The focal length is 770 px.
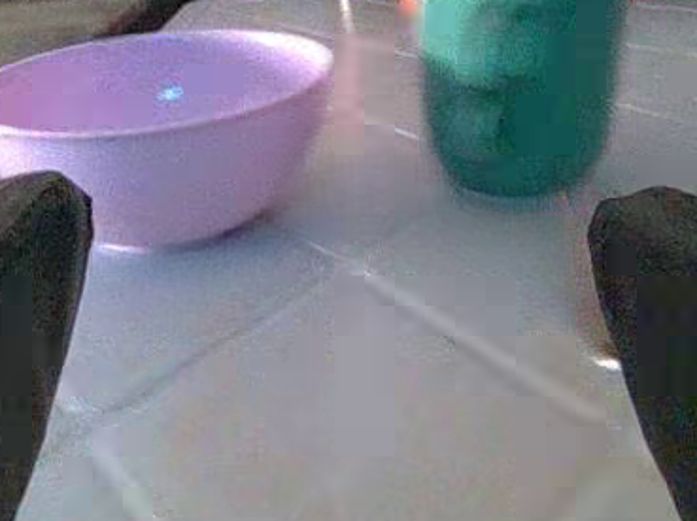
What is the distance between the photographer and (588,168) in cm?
32.1

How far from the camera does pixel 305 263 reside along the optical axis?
0.923ft

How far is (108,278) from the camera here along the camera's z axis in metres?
0.27

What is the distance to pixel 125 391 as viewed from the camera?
218 mm

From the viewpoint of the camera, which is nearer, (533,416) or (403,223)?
(533,416)

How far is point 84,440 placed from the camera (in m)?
0.20

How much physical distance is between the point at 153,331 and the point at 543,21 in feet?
0.57

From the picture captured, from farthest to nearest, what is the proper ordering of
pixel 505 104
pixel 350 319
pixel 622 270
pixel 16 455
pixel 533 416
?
pixel 505 104
pixel 350 319
pixel 533 416
pixel 622 270
pixel 16 455

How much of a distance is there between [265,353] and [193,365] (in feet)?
0.07

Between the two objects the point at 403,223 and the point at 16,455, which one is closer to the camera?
the point at 16,455

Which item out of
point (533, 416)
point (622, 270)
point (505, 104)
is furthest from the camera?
point (505, 104)

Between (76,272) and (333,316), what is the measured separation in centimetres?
16.2

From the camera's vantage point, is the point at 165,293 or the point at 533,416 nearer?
the point at 533,416

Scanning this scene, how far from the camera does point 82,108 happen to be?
1.116 feet

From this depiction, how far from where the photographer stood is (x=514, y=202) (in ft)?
1.03

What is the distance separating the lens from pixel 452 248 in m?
0.29

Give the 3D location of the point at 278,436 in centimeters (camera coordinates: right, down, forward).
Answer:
(-1.8, 4.5, 20.3)

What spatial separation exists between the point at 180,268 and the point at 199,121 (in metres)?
0.06

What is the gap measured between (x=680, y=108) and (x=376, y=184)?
183mm

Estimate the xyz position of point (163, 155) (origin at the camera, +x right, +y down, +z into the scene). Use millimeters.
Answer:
(-62, -35, 252)

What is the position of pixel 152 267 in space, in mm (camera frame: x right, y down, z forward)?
(-72, 2, 279)

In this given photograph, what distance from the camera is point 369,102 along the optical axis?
17.67 inches

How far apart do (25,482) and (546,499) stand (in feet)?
0.44
